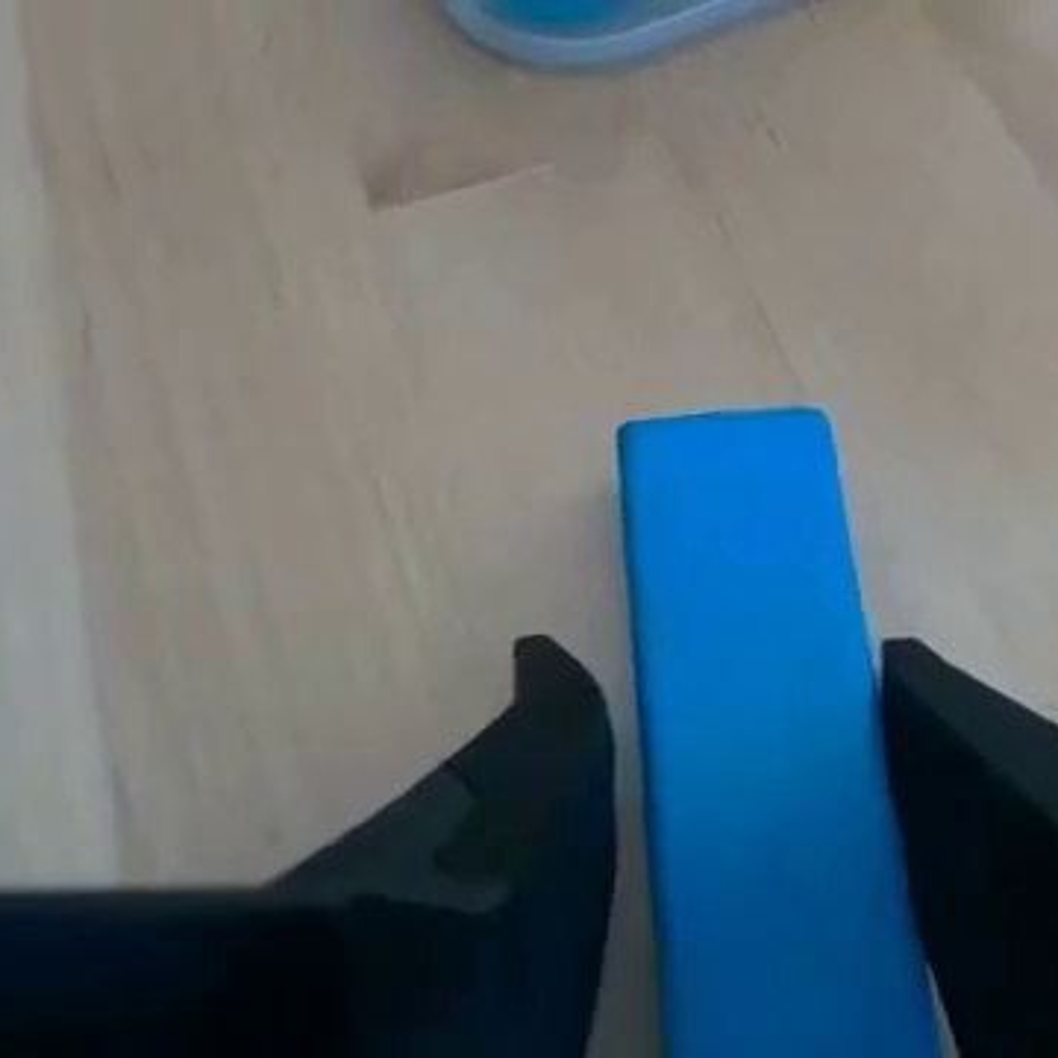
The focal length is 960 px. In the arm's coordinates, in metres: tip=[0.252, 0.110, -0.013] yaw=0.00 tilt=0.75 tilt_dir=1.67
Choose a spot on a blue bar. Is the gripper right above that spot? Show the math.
Blue bar: at (759, 706)
Where the gripper would land: (764, 685)
Error right in the image ≈ 0.000 m
Error up in the image ≈ -0.005 m
Image right, in the arm's axes = (cos(yaw), sin(yaw)) = (cos(0.00), sin(0.00)) = (1.000, 0.000)
Image up, in the arm's axes = (-sin(yaw), cos(yaw)) = (0.000, 1.000)
Move = error right · image right + error up · image up = 0.000 · (1.000, 0.000) + (-0.005) · (0.000, 1.000) = (0.000, -0.005) m
Target = tip + move = (0.252, 0.110) + (0.000, -0.005) = (0.252, 0.105) m
Length of the move = √(0.000² + (-0.005)²) = 0.005 m
Lined up (within 0.02 m)? 0.005 < 0.02, so yes
